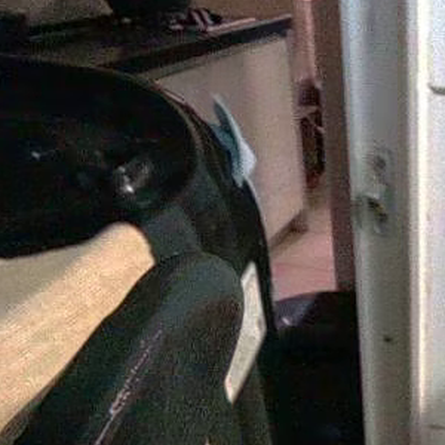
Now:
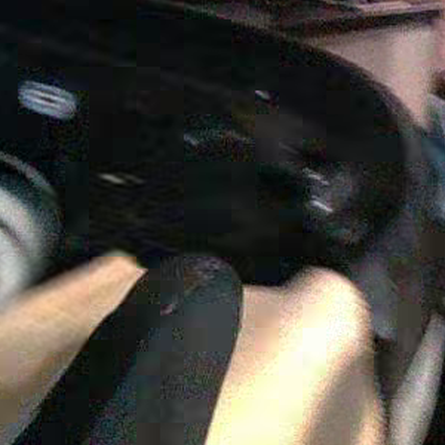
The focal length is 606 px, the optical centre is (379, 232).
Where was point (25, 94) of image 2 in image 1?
out of view
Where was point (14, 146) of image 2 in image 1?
out of view
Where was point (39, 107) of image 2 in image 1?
out of view
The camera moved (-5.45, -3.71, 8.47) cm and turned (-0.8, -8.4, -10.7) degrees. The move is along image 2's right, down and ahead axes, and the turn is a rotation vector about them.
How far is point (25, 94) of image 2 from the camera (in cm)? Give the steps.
In image 1: out of view, so can't triangulate
Estimated depth ≈ 34.8 cm
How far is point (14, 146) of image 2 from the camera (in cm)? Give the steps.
In image 1: out of view, so can't triangulate
Estimated depth ≈ 35.8 cm
